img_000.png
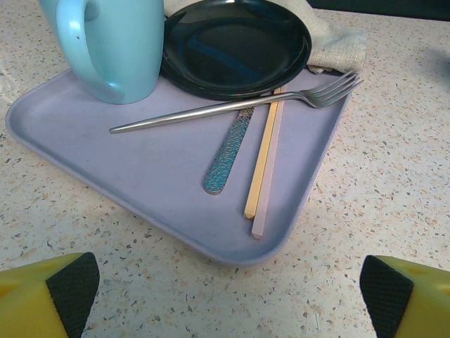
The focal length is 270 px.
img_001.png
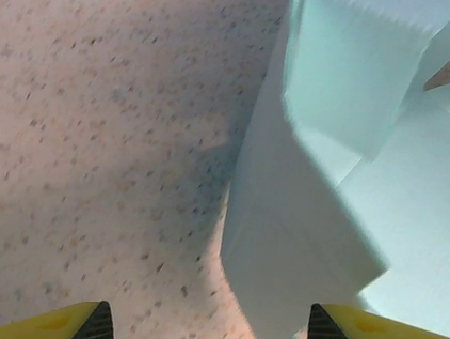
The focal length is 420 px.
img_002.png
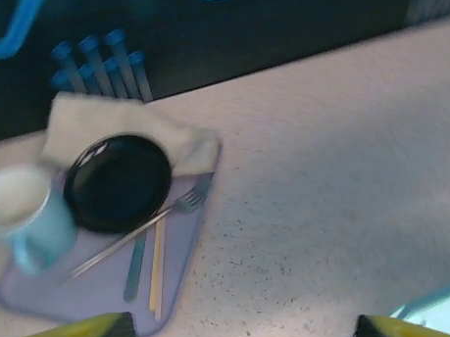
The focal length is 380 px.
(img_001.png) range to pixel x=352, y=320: 8 centimeters
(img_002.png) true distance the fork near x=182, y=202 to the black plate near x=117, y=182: 9 centimeters
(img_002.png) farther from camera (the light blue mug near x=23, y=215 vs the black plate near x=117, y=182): the black plate
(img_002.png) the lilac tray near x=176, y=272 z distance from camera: 45 centimeters
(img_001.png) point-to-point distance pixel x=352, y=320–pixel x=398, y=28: 8 centimeters
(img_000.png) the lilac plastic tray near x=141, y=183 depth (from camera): 18 centimeters
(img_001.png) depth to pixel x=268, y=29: 24 centimeters
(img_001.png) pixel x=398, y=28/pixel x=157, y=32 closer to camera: pixel x=398, y=28
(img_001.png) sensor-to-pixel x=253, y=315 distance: 17 centimeters
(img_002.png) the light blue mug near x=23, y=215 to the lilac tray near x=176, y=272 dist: 18 centimeters
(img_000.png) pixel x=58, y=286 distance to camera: 7 centimeters
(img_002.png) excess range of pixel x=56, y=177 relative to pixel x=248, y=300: 12 centimeters
